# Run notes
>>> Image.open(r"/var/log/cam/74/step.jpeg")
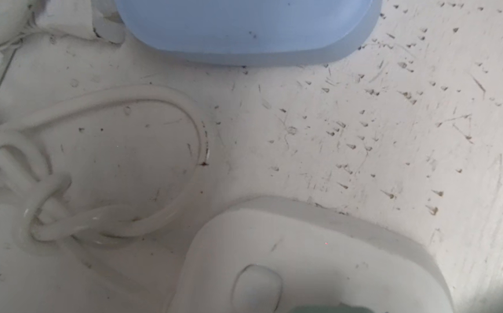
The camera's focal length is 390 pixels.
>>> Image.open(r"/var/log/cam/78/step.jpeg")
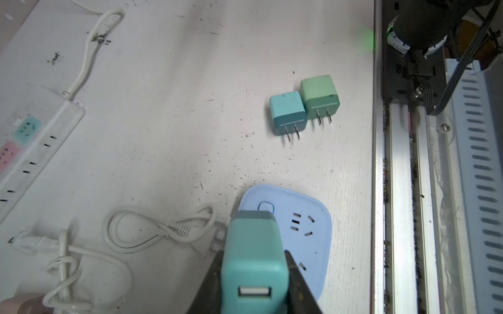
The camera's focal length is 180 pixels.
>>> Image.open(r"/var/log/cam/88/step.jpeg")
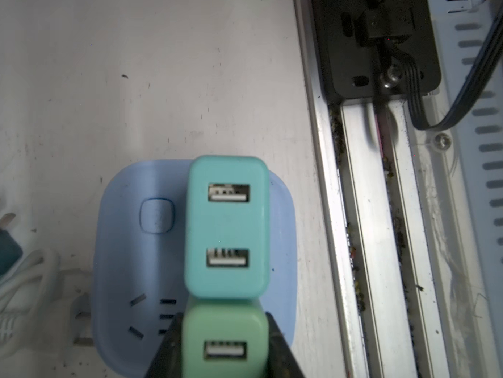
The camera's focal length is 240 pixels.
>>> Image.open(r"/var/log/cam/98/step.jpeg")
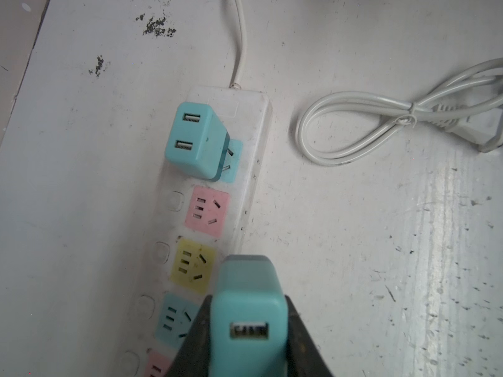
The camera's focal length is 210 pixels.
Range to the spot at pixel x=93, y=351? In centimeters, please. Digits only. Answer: 21.3
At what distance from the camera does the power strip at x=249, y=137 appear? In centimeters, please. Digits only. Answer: 17.5
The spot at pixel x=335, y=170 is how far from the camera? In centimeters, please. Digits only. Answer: 18.5
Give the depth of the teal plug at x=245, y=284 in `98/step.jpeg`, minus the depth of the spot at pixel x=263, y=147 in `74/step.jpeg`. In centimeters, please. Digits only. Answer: -9.1
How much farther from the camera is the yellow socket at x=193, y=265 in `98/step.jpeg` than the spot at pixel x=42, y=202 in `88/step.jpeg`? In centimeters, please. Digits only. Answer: 4.5
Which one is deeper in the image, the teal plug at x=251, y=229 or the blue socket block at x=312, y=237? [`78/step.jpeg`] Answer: blue socket block
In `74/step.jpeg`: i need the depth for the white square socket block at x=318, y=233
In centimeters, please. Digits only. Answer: 12.9
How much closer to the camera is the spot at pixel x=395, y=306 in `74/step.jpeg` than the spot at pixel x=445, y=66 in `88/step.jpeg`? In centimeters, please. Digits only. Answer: 5.0
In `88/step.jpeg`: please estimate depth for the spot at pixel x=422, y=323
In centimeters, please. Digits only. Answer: 16.1
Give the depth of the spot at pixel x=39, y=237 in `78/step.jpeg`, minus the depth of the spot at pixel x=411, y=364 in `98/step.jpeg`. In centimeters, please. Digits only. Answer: 7.8
